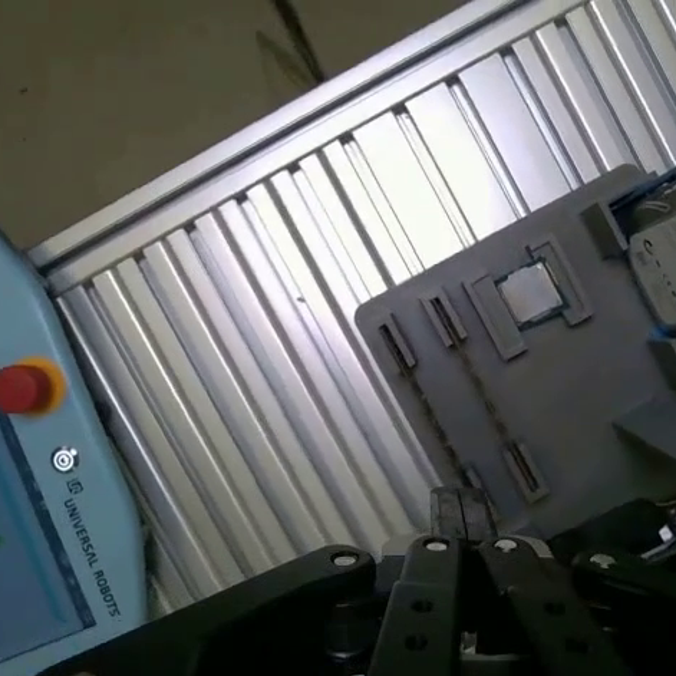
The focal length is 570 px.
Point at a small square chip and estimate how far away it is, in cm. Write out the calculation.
Position in the image: (537, 293)
Edge pixels: (518, 270), (542, 318)
Size in pixels = √((542 - 518)² + (318 - 270)²) = 54 px
True size ≈ 3.3 cm
Depth = focal length · true size / size in pixels = 570 · 3.3 / 54 = 34.8 cm
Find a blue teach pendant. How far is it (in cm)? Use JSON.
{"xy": [23, 504], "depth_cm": 35.5}
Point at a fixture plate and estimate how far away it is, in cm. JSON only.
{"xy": [560, 404], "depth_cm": 36.7}
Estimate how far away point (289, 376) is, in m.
0.379
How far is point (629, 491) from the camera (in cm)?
36.9
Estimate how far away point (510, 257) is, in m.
0.362
